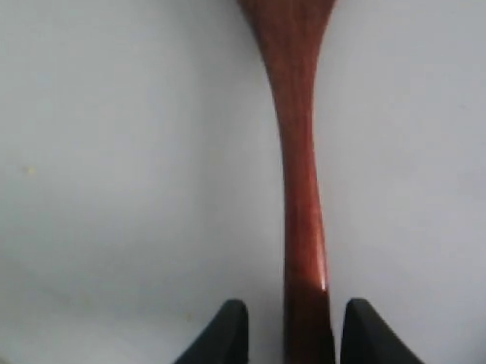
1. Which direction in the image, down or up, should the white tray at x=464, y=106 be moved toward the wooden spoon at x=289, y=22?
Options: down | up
up
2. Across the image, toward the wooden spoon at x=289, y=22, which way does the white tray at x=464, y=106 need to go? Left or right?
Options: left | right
left
